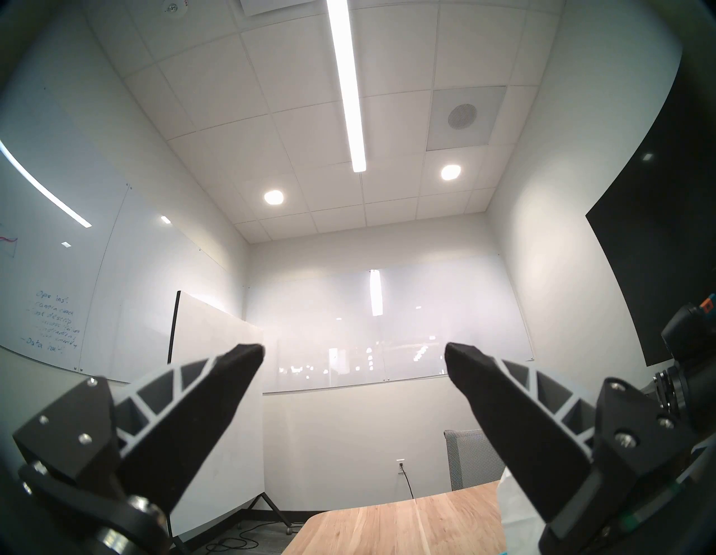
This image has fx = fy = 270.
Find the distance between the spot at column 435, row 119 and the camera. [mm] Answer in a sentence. The range from the camera to the spot at column 435, row 119 is 2128 millimetres.
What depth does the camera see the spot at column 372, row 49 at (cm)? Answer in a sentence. The depth of the spot at column 372, row 49 is 159.9 centimetres.
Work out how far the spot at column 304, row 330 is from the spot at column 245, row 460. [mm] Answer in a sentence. A straight line from the spot at column 304, row 330 to the spot at column 245, row 460 would be 1336 millimetres long.
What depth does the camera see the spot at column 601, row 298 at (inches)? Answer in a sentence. The range from the camera to the spot at column 601, row 298 is 62.7 inches.
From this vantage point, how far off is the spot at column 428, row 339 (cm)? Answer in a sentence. The distance from the camera to the spot at column 428, row 339 is 275.9 centimetres.
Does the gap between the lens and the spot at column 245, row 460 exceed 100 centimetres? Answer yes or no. Yes
